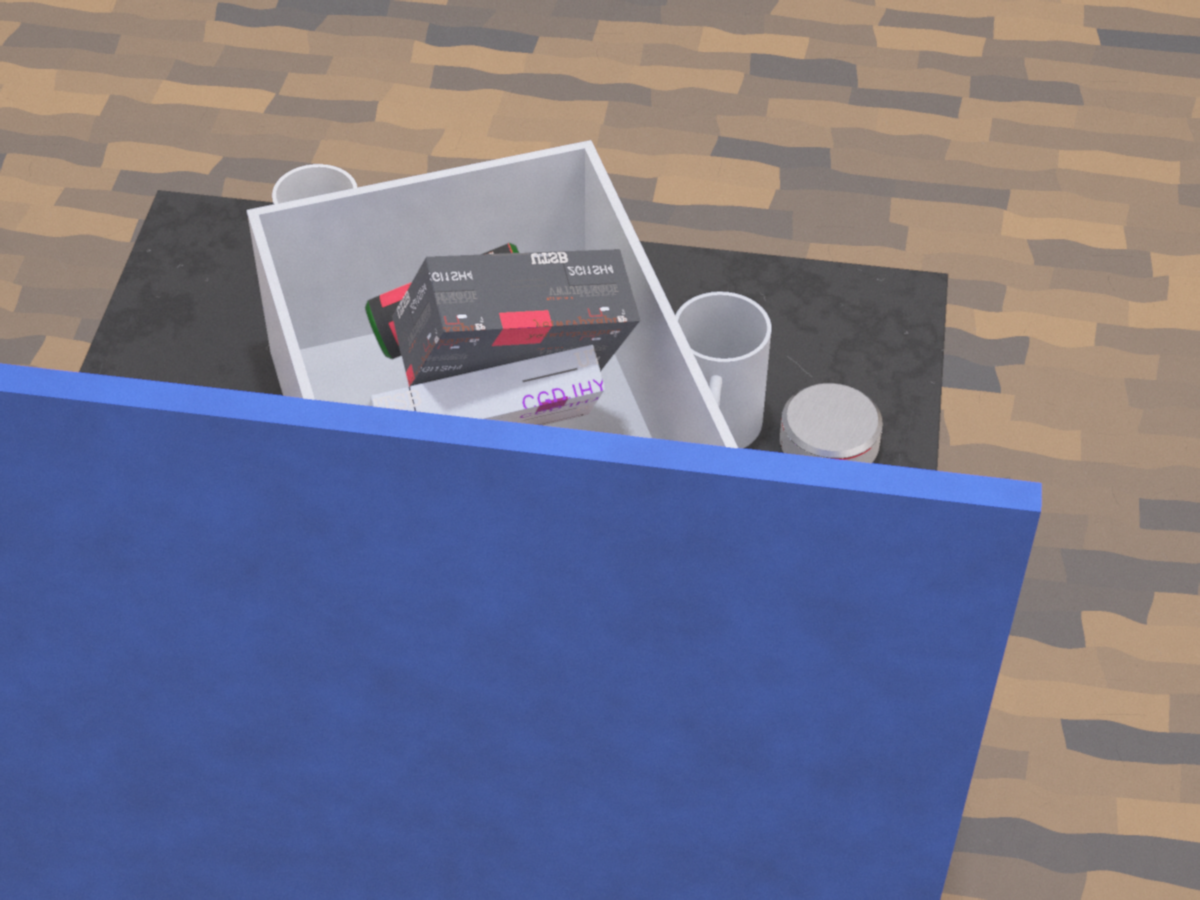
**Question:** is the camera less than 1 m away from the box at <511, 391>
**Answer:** No.

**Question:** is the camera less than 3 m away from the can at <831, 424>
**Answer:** Yes.

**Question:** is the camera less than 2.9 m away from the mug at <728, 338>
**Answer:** Yes.

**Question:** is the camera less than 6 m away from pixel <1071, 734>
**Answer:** Yes.

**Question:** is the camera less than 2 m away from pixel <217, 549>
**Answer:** Yes.

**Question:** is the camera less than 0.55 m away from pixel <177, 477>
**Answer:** No.

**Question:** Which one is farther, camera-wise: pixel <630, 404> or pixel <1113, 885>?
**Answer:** pixel <1113, 885>

